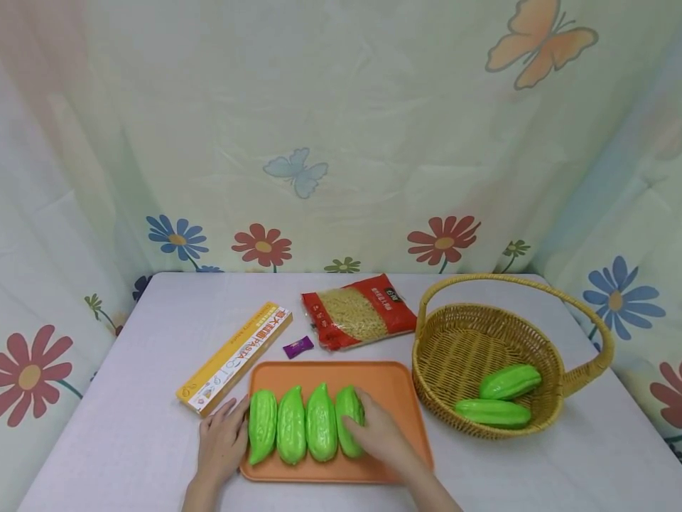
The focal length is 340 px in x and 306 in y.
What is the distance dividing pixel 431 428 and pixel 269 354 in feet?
1.062

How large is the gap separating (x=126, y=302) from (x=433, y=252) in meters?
0.789

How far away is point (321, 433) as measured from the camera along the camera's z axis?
0.530 meters

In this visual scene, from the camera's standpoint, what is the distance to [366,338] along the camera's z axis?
70.7cm

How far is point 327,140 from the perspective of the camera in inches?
24.45

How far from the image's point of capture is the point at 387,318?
28.96 inches

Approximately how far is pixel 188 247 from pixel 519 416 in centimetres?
76.2

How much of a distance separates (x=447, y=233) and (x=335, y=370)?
413 mm

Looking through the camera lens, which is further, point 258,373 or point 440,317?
point 440,317

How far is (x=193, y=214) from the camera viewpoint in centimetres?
72.5

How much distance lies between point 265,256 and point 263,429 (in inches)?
17.58

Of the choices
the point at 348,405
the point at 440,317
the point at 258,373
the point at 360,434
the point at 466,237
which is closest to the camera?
the point at 360,434

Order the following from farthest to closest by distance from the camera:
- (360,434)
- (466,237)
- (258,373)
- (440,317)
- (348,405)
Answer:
1. (466,237)
2. (440,317)
3. (258,373)
4. (348,405)
5. (360,434)

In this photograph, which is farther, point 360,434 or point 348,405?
point 348,405

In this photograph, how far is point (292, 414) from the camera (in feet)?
1.805

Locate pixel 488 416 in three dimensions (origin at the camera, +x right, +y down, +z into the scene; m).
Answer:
(0.227, 0.277, 0.561)

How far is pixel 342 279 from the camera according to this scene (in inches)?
34.99

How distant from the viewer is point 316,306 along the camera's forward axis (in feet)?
2.474

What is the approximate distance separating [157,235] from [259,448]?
575 millimetres

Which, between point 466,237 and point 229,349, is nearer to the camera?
point 229,349

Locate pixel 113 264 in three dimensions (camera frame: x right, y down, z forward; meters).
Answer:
(-0.549, 0.022, 0.754)

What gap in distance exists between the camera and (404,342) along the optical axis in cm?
70.7

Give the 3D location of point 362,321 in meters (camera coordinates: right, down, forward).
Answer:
(0.043, 0.152, 0.725)
